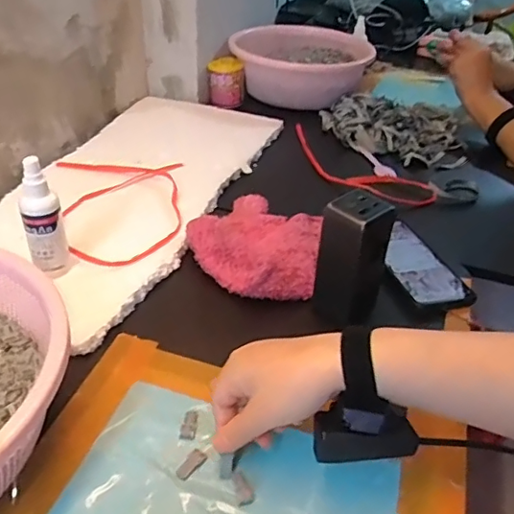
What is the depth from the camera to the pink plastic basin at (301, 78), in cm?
98.4
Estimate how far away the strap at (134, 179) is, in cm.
67.9
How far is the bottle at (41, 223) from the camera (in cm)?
53.9
